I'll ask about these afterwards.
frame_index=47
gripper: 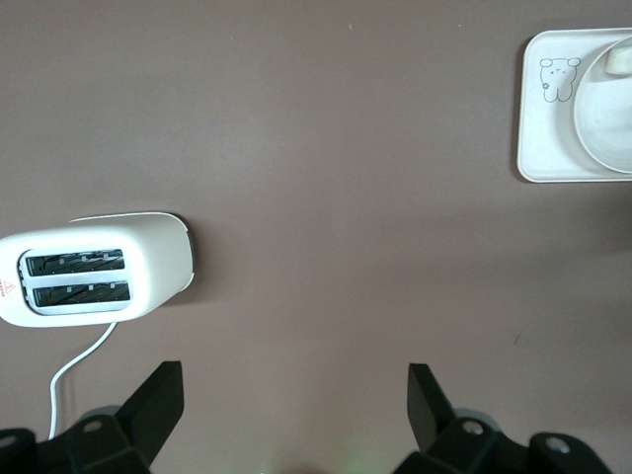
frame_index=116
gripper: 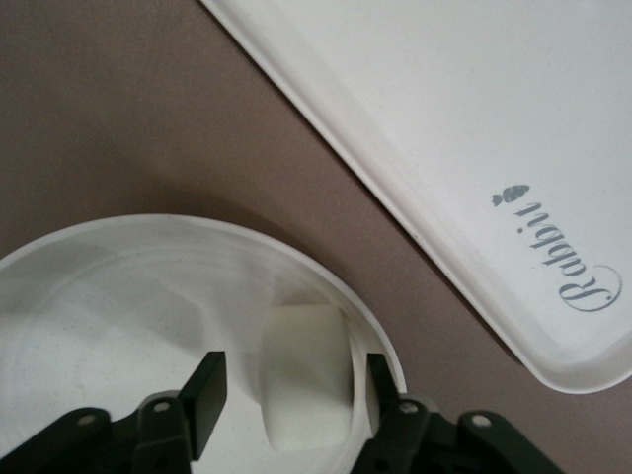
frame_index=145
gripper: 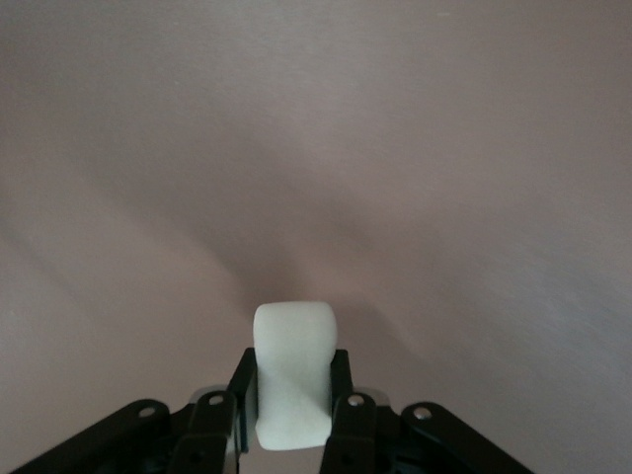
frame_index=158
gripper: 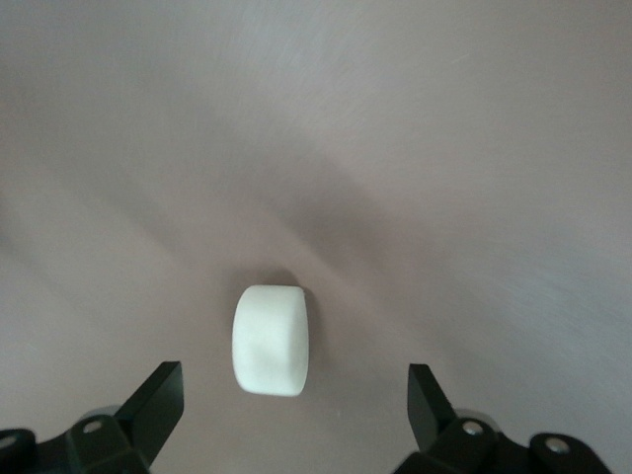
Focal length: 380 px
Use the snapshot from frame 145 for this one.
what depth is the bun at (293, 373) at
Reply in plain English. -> About 0.14 m.
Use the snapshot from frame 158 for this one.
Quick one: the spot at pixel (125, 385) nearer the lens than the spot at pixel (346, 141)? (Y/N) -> N
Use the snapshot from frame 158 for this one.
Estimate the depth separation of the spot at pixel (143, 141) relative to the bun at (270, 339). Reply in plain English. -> Something like 0.03 m.
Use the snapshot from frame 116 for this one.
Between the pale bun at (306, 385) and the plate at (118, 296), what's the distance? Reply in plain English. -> Best guess: 0.09 m.
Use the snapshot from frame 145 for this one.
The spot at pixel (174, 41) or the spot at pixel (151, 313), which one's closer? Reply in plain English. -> The nearer one is the spot at pixel (174, 41).
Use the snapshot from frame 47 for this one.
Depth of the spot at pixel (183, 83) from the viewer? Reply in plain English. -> The camera is 0.60 m from the spot at pixel (183, 83).
